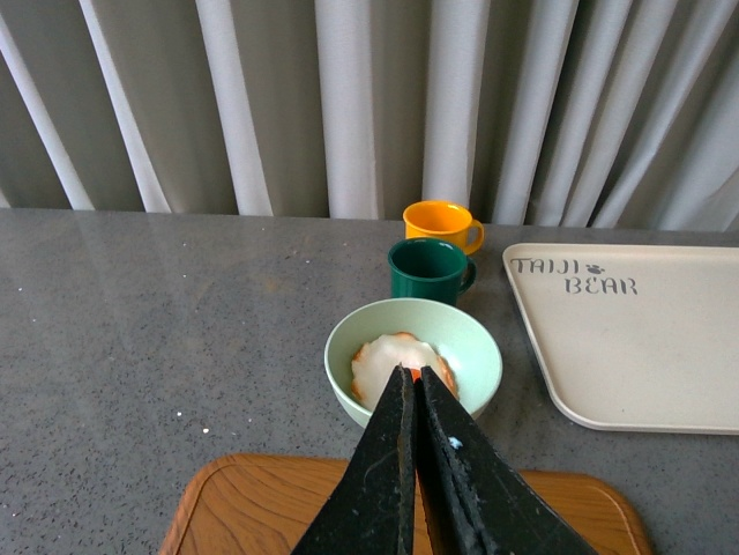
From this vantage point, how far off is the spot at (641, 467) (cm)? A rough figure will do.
32 centimetres
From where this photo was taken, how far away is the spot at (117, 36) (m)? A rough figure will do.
0.49 metres
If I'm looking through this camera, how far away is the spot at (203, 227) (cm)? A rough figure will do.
63 centimetres
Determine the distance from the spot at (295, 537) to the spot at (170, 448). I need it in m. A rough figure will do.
0.12 metres
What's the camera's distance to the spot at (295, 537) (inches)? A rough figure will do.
11 inches
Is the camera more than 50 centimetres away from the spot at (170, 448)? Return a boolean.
false
